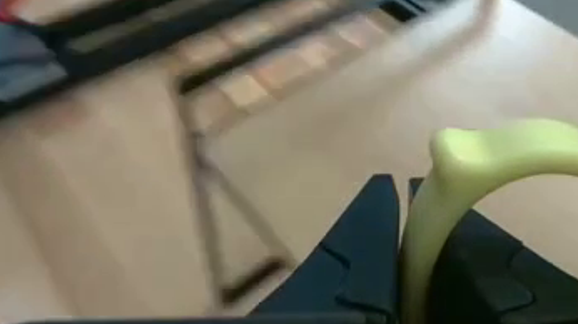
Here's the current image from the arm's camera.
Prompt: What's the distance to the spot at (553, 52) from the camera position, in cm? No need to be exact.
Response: 26 cm

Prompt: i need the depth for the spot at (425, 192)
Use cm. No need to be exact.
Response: 8 cm

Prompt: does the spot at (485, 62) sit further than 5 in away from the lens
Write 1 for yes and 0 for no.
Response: 1

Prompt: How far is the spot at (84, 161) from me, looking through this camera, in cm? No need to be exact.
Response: 41 cm

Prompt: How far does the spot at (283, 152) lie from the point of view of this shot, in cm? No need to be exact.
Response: 22 cm

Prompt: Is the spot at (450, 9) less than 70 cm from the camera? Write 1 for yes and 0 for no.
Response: 1

